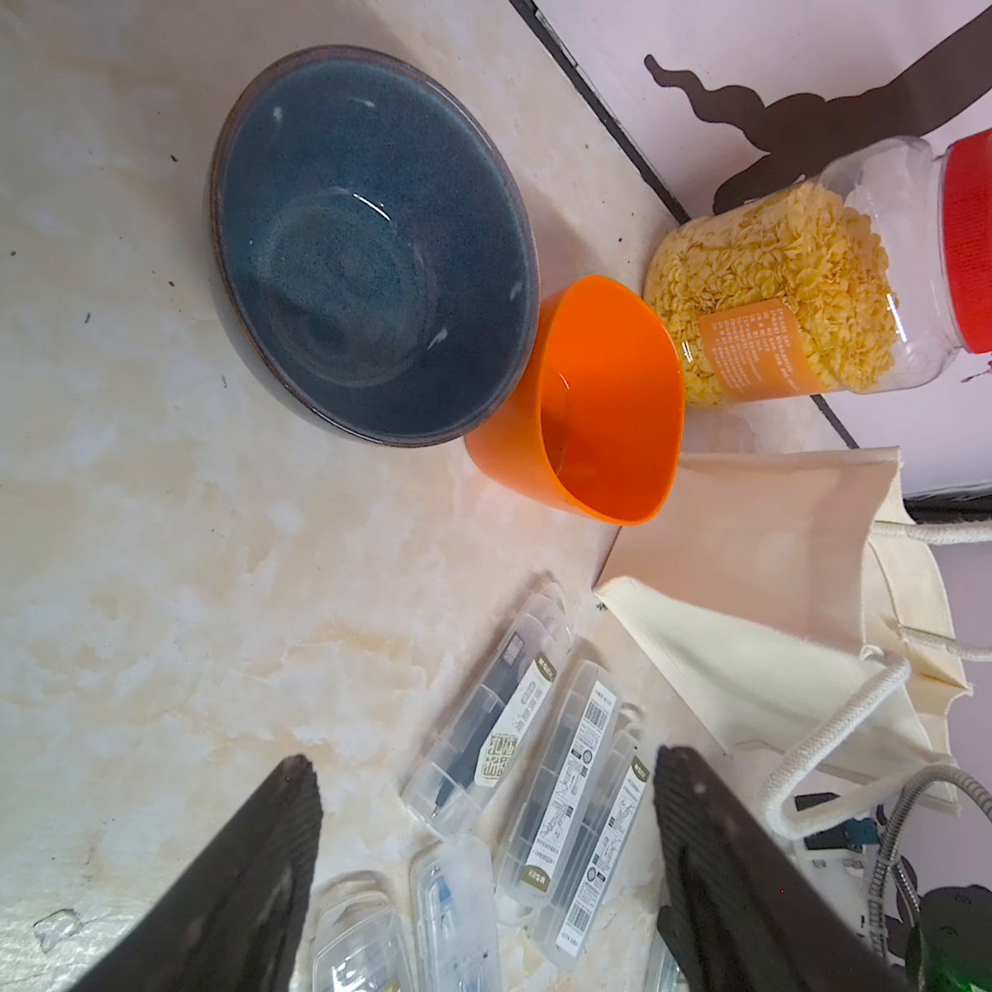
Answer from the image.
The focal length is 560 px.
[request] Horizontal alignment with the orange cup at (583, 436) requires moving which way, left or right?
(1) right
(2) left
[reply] (1) right
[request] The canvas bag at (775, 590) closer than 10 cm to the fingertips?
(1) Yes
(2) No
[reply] (2) No
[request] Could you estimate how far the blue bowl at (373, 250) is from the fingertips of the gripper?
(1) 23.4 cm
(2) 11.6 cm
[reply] (1) 23.4 cm
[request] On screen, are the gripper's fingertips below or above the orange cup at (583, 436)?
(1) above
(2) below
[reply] (2) below
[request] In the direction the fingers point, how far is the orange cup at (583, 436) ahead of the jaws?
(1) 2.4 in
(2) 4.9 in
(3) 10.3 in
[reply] (3) 10.3 in
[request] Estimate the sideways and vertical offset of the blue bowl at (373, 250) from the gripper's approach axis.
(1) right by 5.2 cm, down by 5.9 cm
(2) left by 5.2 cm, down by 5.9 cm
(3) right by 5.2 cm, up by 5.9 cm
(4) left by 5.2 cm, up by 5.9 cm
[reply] (4) left by 5.2 cm, up by 5.9 cm
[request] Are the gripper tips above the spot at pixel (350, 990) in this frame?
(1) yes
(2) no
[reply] (1) yes
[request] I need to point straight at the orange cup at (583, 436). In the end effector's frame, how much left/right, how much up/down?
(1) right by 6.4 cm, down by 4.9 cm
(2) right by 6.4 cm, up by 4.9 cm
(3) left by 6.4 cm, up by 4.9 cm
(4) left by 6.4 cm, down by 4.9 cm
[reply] (1) right by 6.4 cm, down by 4.9 cm
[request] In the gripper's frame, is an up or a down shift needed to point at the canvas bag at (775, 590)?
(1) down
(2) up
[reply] (1) down
